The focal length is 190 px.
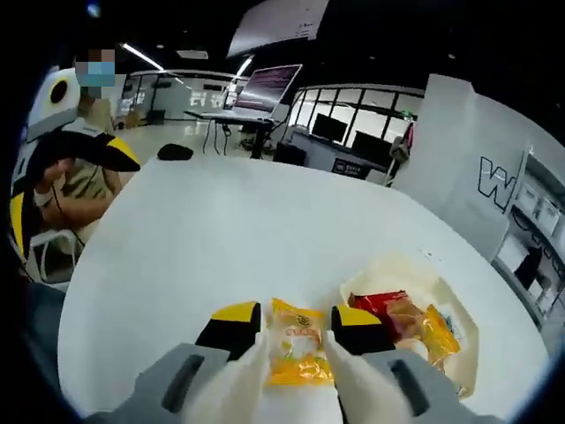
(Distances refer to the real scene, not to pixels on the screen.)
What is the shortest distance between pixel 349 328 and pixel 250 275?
0.125m

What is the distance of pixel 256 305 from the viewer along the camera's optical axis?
9.9 centimetres

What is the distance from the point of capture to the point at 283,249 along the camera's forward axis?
22.9 centimetres

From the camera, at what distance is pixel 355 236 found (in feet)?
1.027

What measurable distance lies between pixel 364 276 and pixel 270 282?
0.099m

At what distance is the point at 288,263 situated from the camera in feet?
0.689

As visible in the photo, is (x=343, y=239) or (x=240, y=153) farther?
(x=240, y=153)

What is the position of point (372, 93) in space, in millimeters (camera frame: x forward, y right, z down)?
(3183, 1768, -2890)

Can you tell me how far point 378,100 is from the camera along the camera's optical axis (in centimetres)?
309.0

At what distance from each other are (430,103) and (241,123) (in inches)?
107.77

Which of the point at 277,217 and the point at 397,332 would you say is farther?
the point at 277,217

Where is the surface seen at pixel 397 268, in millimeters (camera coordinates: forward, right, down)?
(225, 145, 66)

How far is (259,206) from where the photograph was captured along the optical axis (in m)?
0.306

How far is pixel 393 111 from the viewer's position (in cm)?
284.9

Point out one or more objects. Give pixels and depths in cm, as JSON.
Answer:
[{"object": "yellow snack packet", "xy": [297, 355], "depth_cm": 10.6}, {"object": "table", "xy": [194, 238], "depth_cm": 19.5}]

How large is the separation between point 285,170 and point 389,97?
390.2 cm

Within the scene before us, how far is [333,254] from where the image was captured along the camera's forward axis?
0.249m

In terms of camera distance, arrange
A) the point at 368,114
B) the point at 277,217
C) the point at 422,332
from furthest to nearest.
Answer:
the point at 368,114
the point at 277,217
the point at 422,332
